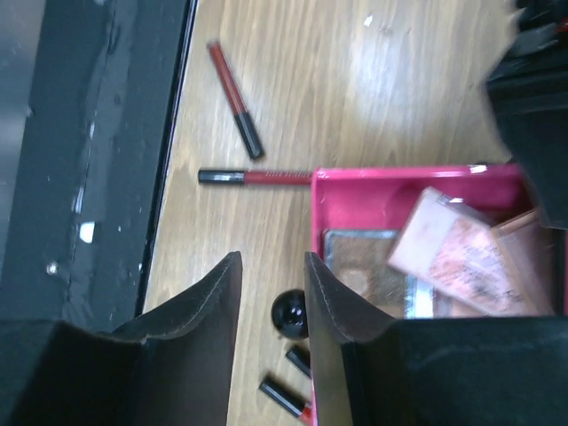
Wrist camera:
Operator: Assess if the point at [218, 338] is at a larger distance from the camera than the point at [210, 111].
Robot: no
Operator: Assess if the point at [335, 238] is at a larger distance from the camera than the point at [281, 17].
Robot: no
Operator: how far between the point at [256, 154] and the point at [335, 238]
Tell me briefly.
Robot: Roughly 11.3 cm in a straight line.
Operator: Tell me the distance from the viewpoint to the point at [420, 47]. Answer in a sentence.
Robot: It's 28.6 cm away.
Operator: Please estimate how far the point at [260, 314] lies from the point at [281, 17]. Tell me briefly.
Robot: ~25.1 cm
Operator: Estimate the distance from the camera to the point at [256, 154]. Tell me briefly.
Robot: 28.0 cm from the camera.
Operator: What is the distance between the camera and the point at [260, 314]? Tell me briefly.
Robot: Estimated at 28.9 cm.
